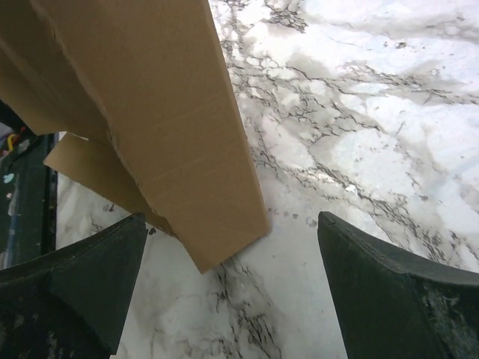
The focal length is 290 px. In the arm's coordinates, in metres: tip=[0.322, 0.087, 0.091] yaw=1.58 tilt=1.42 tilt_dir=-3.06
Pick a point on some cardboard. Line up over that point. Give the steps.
Cardboard: pixel (129, 76)
Going straight down, the gripper lands at: (284, 259)
Error right in the picture ≈ -0.012 m
Error up in the picture ≈ 0.041 m
Picture right, in the arm's axes = (cos(yaw), sin(yaw)) = (cos(1.58), sin(1.58)) = (-0.009, 1.000)
Picture up, in the arm's axes = (-sin(yaw), cos(yaw)) = (-1.000, -0.009)
Move = error right × picture right + error up × picture up = -0.012 × (-0.009, 1.000) + 0.041 × (-1.000, -0.009) = (-0.041, -0.012) m
New position = tip + move = (0.322, 0.087) + (-0.041, -0.012) = (0.281, 0.075) m
Distance to move = √((-0.041)² + (-0.012)²) = 0.043 m
Lined up already (within 0.02 m)? 0.043 ≥ 0.02, so no
